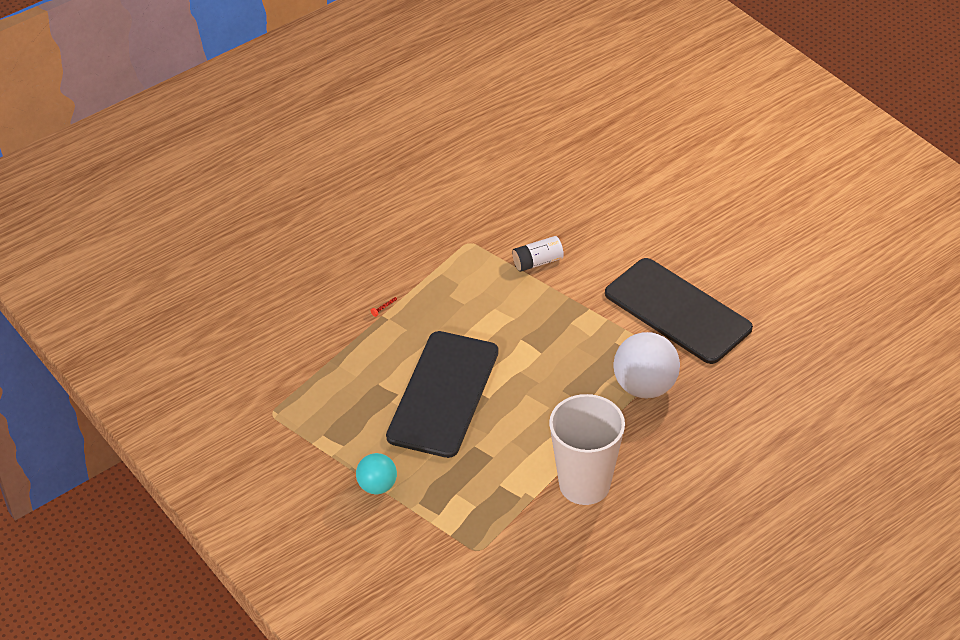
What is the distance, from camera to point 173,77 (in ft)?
7.375

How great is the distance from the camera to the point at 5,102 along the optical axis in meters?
2.112

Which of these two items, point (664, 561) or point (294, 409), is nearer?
point (664, 561)

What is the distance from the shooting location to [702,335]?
1937 mm

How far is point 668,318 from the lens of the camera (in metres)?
1.954

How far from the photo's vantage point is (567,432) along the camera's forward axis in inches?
70.57

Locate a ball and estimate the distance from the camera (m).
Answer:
[376,473], 1.785 m

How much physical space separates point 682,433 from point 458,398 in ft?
0.748

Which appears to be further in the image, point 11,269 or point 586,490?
point 11,269

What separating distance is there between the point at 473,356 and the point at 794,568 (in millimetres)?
400

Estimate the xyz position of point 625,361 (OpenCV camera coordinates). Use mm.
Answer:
(145, 41, 1852)

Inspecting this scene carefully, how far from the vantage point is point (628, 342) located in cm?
186.2

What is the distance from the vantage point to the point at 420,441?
1846 mm

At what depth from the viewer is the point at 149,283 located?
2013mm

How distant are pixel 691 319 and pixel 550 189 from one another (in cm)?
25.4

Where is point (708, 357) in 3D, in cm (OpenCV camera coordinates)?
(23.5, 3.9, 191.6)

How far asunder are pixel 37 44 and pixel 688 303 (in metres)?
0.785

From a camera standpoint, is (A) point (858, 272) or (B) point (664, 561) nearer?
(B) point (664, 561)
